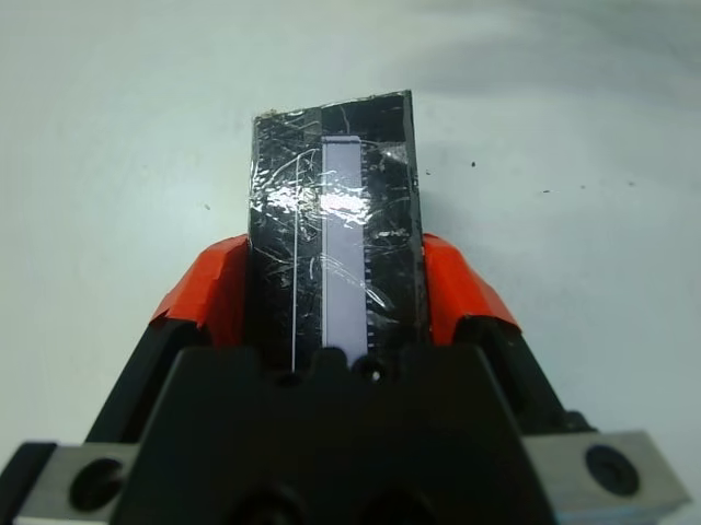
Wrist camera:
Prompt: Depth reading at point (240, 140)? Answer in cm.
Response: Approximately 17.2 cm

Prompt: Depth reading at point (272, 226)? Answer in cm.
Response: Approximately 11.4 cm

Prompt: Depth reading at point (656, 202)? Answer in cm.
Response: Approximately 14.5 cm

Prompt: Depth reading at point (113, 286)? Answer in cm.
Response: Approximately 15.8 cm

Prompt: Depth reading at point (400, 228)? Answer in cm.
Response: Approximately 10.6 cm

Prompt: Depth reading at point (540, 182)? Answer in cm.
Response: Approximately 15.2 cm

